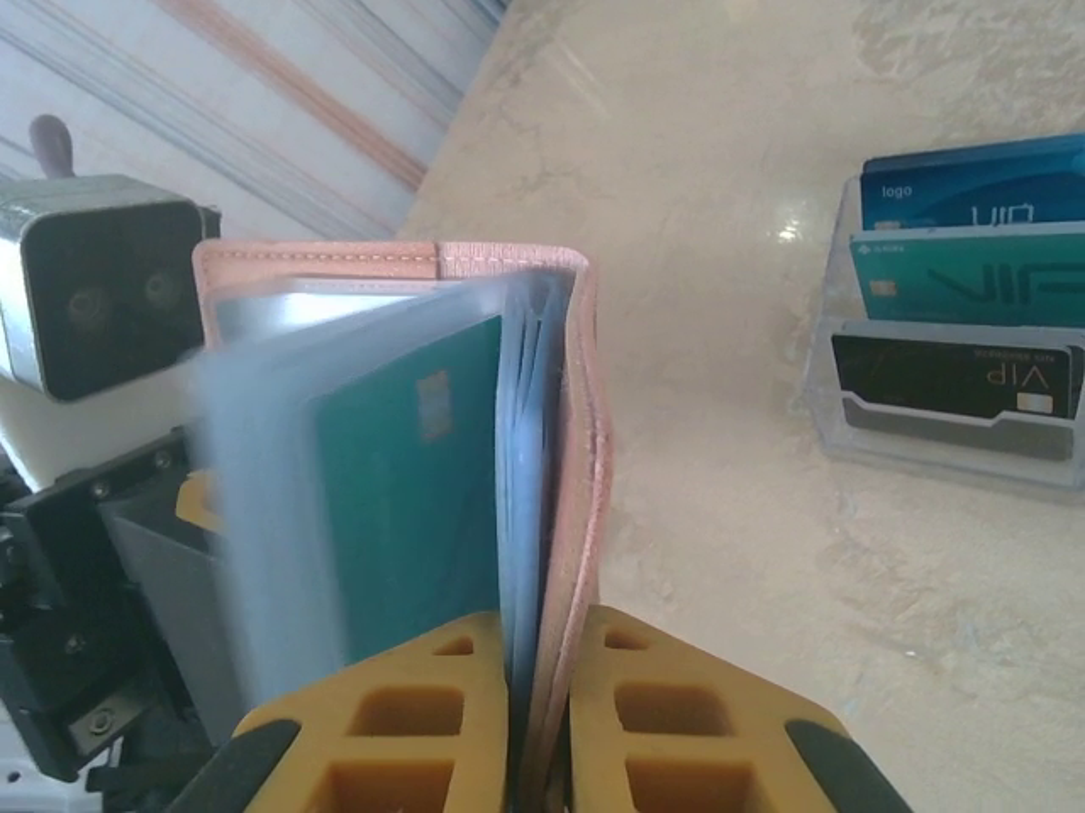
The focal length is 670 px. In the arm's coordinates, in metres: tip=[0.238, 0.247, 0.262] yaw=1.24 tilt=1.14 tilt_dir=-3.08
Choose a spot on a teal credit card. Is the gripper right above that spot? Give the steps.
Teal credit card: pixel (416, 492)
Where the gripper would land: (953, 741)
Error right in the picture: about -0.013 m
Error up in the picture: about 0.022 m
Picture right, in the arm's axes = (cos(yaw), sin(yaw)) = (cos(1.24), sin(1.24)) = (0.325, 0.946)
Picture up, in the arm's axes = (-sin(yaw), cos(yaw)) = (-0.946, 0.325)
Move = error right * picture right + error up * picture up = -0.013 * (0.325, 0.946) + 0.022 * (-0.946, 0.325) = (-0.025, -0.005) m
Goal = tip + move = (0.238, 0.247) + (-0.025, -0.005) = (0.213, 0.242) m
Distance to move = sqrt((-0.025)^2 + (-0.005)^2) = 0.025 m
Lined up (within 0.02 m)? 0.025 >= 0.02, so no
